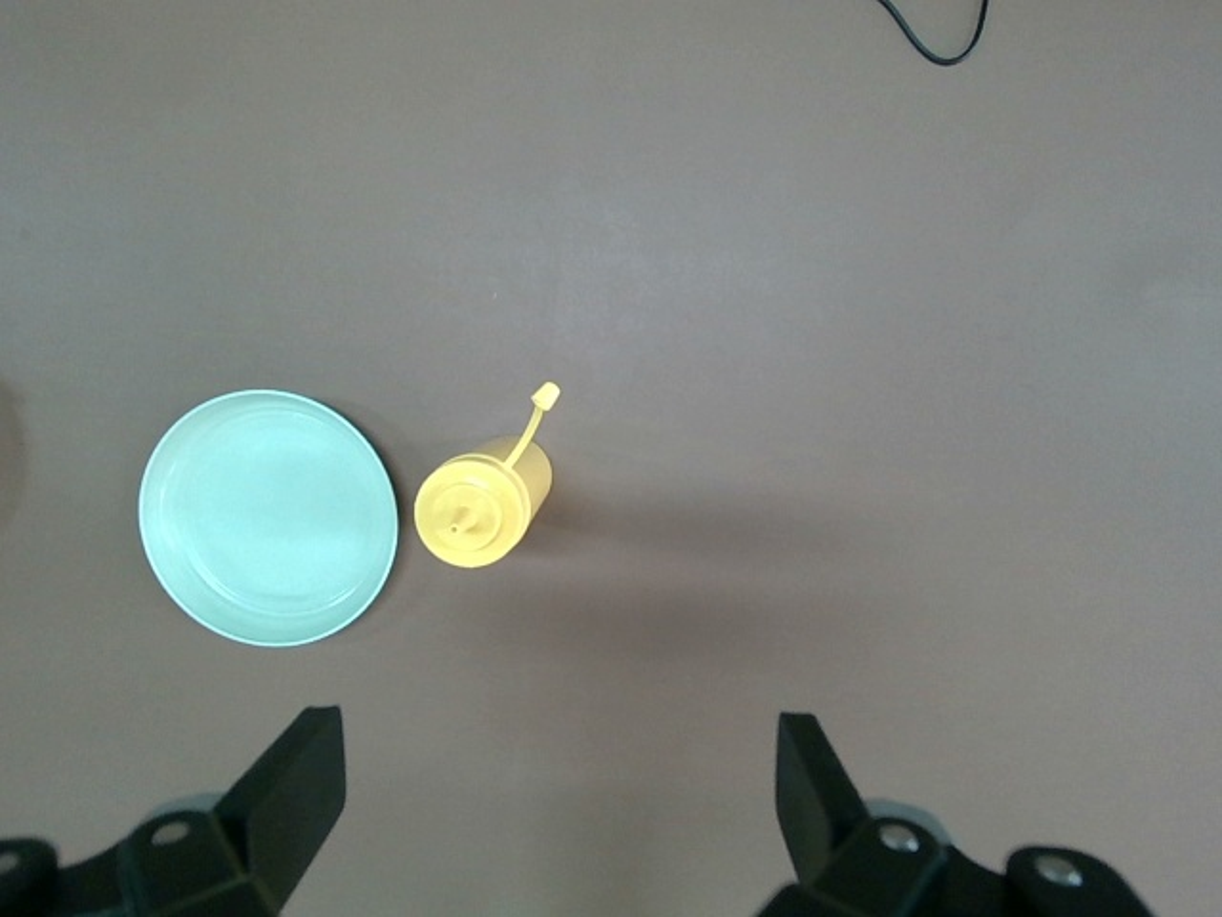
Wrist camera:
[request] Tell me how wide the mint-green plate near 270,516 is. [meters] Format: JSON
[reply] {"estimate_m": 0.194}
